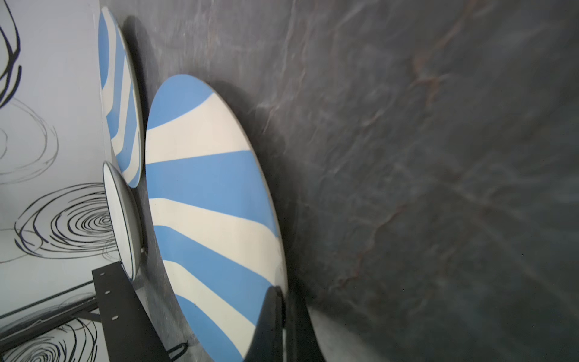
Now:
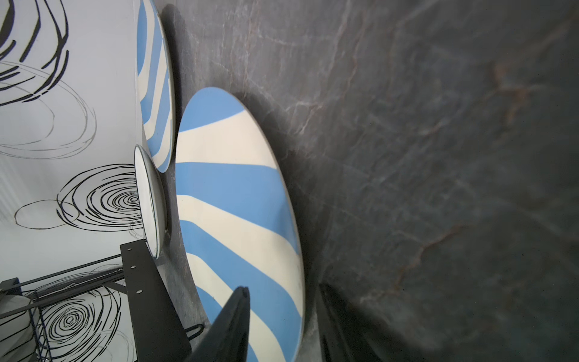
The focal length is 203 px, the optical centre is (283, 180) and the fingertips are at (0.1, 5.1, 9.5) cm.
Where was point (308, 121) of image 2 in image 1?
[268, 122]
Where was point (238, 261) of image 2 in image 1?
[217, 258]
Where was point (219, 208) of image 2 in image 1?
[195, 206]
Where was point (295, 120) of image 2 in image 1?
[257, 122]
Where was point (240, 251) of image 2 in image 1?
[219, 248]
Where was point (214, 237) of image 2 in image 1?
[192, 238]
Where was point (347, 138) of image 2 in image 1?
[303, 135]
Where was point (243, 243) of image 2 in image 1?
[221, 239]
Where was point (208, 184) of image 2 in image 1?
[181, 182]
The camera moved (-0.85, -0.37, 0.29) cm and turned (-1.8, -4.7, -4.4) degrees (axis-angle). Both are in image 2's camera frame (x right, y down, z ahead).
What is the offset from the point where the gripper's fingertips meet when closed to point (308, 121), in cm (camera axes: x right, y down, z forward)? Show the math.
In image 1: (268, 122)
Lens distortion: small
Without the rotation = (268, 122) rotated by (1.8, 4.7, 4.4) degrees = (289, 115)
Disparity in x = 289 − 308 = -19 px
Pixels from centre = 289 − 283 = 6 px
Depth = (focal length × move right − pixels from centre × move ahead) / disparity = (203 × (-0.85) − 6 × 0.29) / (-19) = (-172.55 − 1.74) / (-19) = -174.29 / (-19) = 9.2 cm
Right of the camera ≈ 1.1 cm
Down from the camera ≈ -2.5 cm
Offset = (right, down, depth) − fingertips = (1.1, -2.5, 9.2) − (0.1, 5.1, 9.5) = (1.0, -7.6, -0.3) cm
Between the fingers? no
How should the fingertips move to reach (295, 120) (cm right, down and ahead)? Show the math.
In image 1: (257, 122)
Lens distortion: small
Without the rotation = (257, 122) rotated by (1.8, 4.7, 4.4) degrees = (278, 114)
Disparity in x = 278 − 295 = -17 px
Pixels from centre = 278 − 283 = -5 px
Depth = (focal length × move right − pixels from centre × move ahead) / disparity = (203 × (-0.85) − (-5) × 0.29) / (-17) = (-172.55 − (-1.45)) / (-17) = -171.1 / (-17) = 10.1 cm
Right of the camera ≈ 0.6 cm
Down from the camera ≈ -2.8 cm
Offset = (right, down, depth) − fingertips = (0.6, -2.8, 10.1) − (0.1, 5.1, 9.5) = (0.5, -7.9, 0.6) cm
Between the fingers? no
